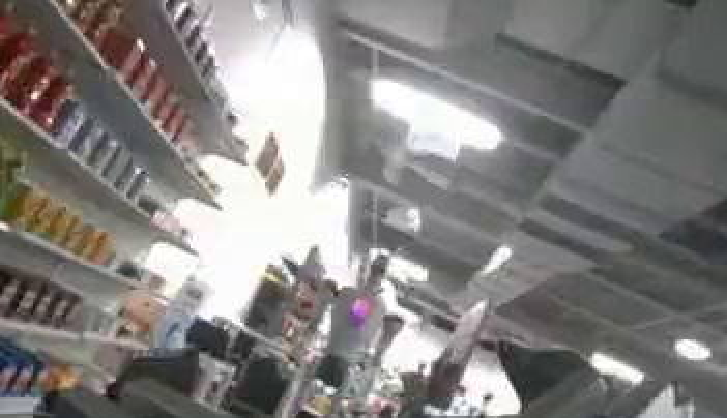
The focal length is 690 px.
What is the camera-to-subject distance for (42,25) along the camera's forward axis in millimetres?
2058

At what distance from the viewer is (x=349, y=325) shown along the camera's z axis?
391.2cm

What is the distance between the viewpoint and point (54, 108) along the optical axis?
2.21 m

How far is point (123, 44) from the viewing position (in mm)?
2454

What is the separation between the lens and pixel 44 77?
2.08 metres
